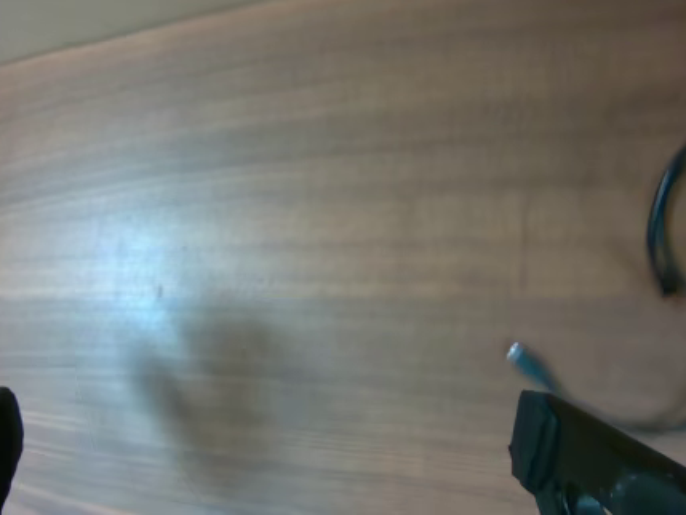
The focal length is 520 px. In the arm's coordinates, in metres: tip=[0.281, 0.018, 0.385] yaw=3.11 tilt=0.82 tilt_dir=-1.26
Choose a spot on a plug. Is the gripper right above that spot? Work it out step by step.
Plug: pixel (517, 359)
Going straight down, the gripper lands at: (428, 408)
Offset right in the image ≈ 0.076 m
Offset up in the image ≈ 0.039 m
Image right, in the arm's axes = (cos(yaw), sin(yaw)) = (cos(3.11), sin(3.11)) = (-1.000, 0.032)
Image up, in the arm's axes = (-sin(yaw), cos(yaw)) = (-0.032, -1.000)
Move = offset right × image right + offset up × image up = 0.076 × (-1.000, 0.032) + 0.039 × (-0.032, -1.000) = (-0.077, -0.037) m
New position = tip + move = (0.281, 0.018) + (-0.077, -0.037) = (0.204, -0.019) m
Distance to move = √((-0.077)² + (-0.037)²) = 0.085 m
Lined up (within 0.02 m)? 0.085 ≥ 0.02, so no
